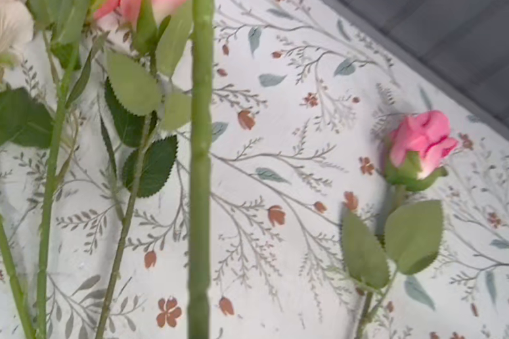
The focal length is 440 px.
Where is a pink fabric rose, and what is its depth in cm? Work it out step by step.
Location: (421, 137)
Edges: (399, 168), (445, 115)
Apparent size = sqrt((445 - 399)**2 + (168 - 115)**2) = 70 px
Physical size ~ 5.8 cm
Distance from the camera = focal length * physical size / apparent size = 440 * 5.8 / 70 = 36.5 cm
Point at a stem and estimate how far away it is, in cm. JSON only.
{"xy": [364, 318], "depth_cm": 30.6}
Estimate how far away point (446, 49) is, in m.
0.49
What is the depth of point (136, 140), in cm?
29.6
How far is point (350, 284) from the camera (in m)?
0.33
